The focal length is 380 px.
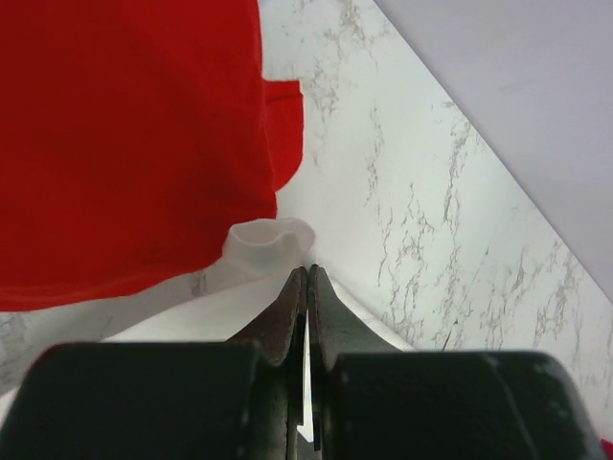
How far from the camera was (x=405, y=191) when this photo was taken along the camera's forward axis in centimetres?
33.9

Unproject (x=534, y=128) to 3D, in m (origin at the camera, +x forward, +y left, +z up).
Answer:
(0.344, -0.206, 0.095)

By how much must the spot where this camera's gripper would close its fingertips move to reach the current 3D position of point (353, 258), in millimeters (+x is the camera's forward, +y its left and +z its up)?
(166, -37, -4)

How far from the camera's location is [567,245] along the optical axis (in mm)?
480

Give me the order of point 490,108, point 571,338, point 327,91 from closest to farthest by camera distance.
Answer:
point 327,91
point 490,108
point 571,338

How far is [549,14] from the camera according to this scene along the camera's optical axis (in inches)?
9.91

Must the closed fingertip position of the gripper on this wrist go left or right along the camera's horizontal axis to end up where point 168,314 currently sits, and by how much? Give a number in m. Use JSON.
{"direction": "left", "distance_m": 0.090}

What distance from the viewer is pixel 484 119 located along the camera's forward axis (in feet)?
1.204

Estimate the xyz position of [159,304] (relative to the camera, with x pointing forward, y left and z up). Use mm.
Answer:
(242, 99, -47)

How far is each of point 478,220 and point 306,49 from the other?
0.800 feet

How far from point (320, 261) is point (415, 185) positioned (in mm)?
119

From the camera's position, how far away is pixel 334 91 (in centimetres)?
29.7

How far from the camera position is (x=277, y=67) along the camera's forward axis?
272 mm

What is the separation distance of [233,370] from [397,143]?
0.322m

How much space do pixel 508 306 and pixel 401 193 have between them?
0.207 metres

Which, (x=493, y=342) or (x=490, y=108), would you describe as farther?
(x=493, y=342)

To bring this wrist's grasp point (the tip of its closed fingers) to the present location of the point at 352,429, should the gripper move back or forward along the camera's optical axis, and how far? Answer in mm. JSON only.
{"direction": "back", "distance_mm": 117}

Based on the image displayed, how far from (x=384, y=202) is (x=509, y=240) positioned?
0.186 meters

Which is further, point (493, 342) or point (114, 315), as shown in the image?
point (493, 342)

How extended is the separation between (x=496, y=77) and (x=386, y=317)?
0.229m

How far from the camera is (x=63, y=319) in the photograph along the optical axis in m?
0.217

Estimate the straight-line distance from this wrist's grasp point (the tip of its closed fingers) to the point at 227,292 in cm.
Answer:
11.7

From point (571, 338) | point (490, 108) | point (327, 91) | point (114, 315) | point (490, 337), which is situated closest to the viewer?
point (114, 315)

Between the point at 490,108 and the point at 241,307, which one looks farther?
the point at 490,108

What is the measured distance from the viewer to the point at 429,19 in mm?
303

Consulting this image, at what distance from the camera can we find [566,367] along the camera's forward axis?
1.638 feet

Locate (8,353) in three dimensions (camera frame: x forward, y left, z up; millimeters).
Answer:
(205, 168, -67)
